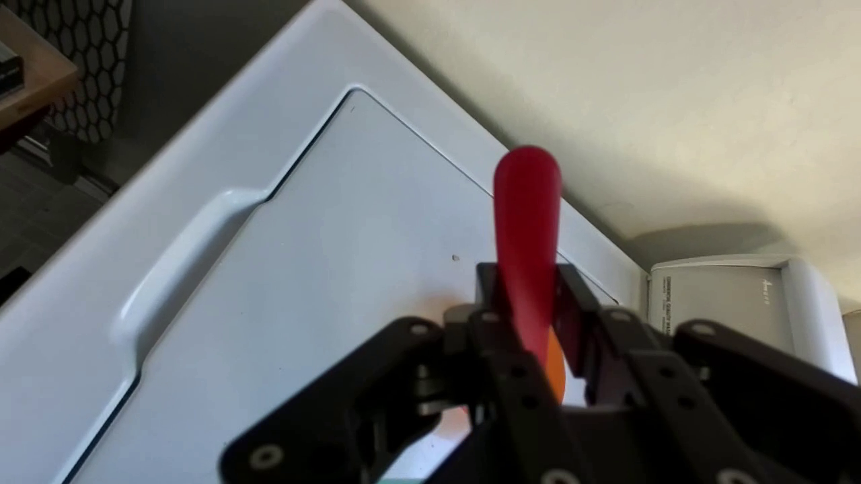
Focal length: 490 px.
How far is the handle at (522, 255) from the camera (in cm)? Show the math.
Real span ≈ 1.8 cm
Edges: (498, 255), (555, 255)
Span in pixels = 555 - 498 = 57 px
Distance = focal length * real span / span in pixels = 490 * 1.8 / 57 = 15.5 cm
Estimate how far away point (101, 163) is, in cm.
102.1
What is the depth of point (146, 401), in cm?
30.1
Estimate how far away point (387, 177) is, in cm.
48.3
